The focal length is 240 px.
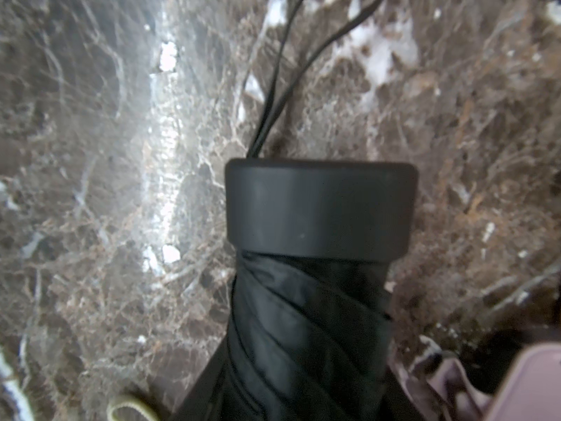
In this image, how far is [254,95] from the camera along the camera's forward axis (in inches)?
3.20

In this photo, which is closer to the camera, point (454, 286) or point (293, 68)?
point (293, 68)

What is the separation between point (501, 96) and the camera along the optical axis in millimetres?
86

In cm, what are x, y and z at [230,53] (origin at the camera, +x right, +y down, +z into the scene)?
(-1.6, -4.8, 7.8)

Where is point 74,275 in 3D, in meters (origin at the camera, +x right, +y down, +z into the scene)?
(-0.080, 0.023, 0.091)

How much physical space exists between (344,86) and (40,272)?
5.13 inches

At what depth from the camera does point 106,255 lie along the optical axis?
0.091 metres

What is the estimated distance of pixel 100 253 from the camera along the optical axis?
9.0cm

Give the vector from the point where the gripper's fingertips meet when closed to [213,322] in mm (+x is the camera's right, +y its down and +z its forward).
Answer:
(-34, -7, 5)

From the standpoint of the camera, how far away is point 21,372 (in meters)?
0.099

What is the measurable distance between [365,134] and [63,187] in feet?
0.361

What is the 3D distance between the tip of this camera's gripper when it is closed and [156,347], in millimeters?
59

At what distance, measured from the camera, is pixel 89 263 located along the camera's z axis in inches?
3.58

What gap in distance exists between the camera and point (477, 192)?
94 millimetres

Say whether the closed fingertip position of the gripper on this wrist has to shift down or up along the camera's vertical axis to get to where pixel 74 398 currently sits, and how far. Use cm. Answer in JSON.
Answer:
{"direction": "down", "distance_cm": 2.5}

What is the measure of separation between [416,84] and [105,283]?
0.136m

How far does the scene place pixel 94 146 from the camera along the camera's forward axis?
8.2 centimetres

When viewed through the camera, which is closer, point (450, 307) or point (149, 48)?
point (149, 48)

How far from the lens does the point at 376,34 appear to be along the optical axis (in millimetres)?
79

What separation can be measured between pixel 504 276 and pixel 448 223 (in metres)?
0.039

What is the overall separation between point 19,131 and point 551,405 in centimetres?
20.9

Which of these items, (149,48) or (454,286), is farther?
(454,286)

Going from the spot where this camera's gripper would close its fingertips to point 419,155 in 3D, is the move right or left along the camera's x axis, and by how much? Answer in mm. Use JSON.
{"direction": "right", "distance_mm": 47}

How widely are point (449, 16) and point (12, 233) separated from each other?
17.0 cm

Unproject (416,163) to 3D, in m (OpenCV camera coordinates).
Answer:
(0.052, -0.017, 0.090)
